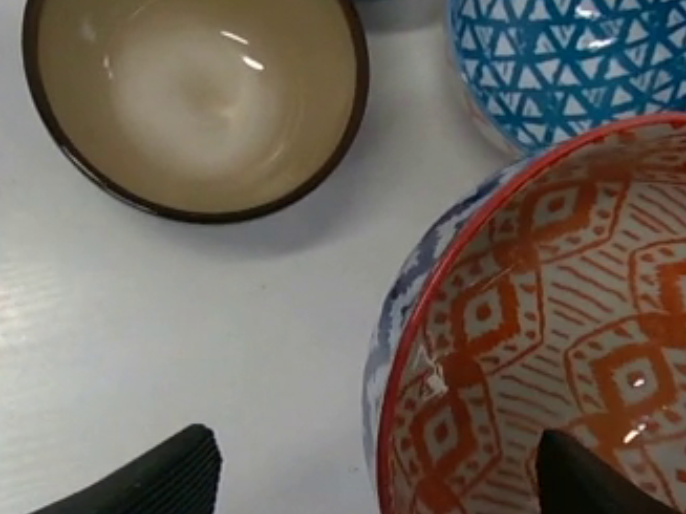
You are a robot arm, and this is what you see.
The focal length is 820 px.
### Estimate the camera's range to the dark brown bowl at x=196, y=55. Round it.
Approx. 13 in.

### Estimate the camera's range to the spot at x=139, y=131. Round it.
Approx. 13 in.

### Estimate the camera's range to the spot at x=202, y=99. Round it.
Approx. 13 in.

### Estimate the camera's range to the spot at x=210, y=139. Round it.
Approx. 13 in.

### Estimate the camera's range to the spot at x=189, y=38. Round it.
Approx. 13 in.

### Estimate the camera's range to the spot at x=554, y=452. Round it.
Approx. 5 in.

